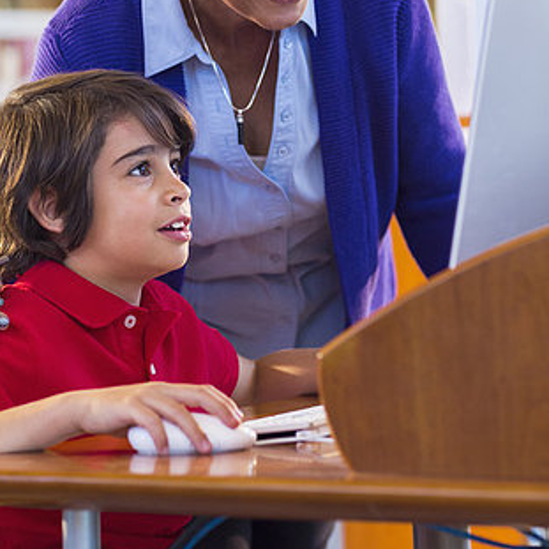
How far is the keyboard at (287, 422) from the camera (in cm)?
167.9
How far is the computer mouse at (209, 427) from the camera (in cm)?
157.0
